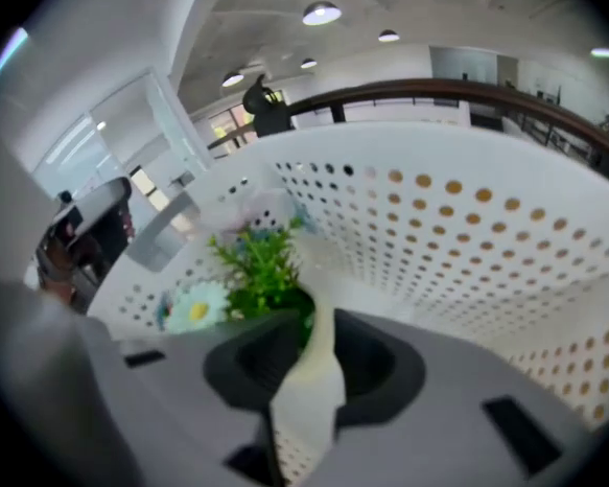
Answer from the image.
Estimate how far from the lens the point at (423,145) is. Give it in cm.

5.8cm

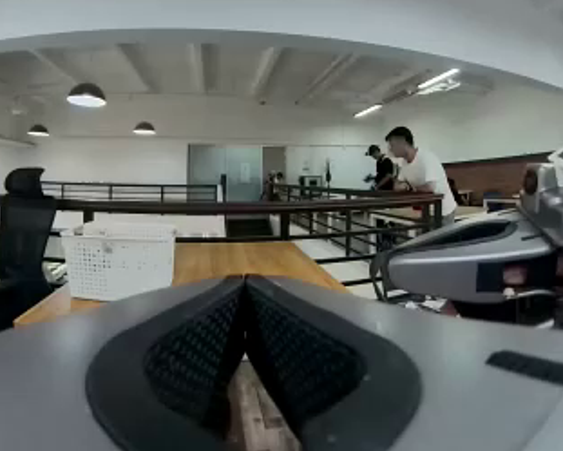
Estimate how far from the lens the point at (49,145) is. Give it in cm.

557.7cm

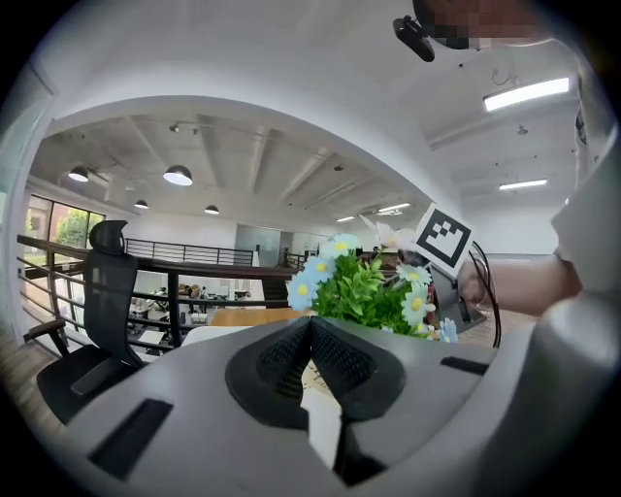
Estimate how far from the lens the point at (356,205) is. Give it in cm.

597.0cm

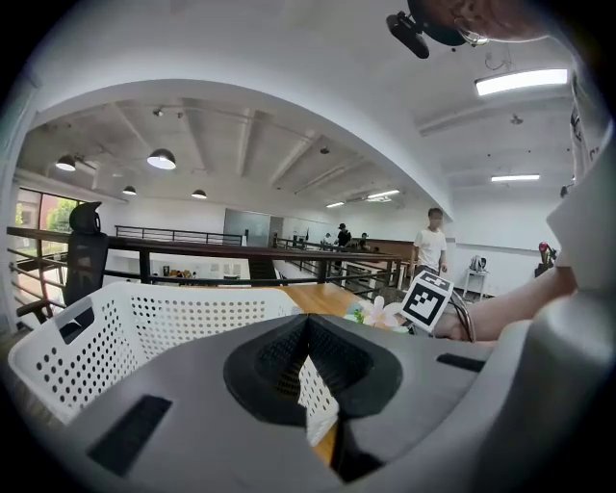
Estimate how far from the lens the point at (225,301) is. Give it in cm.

24.4cm

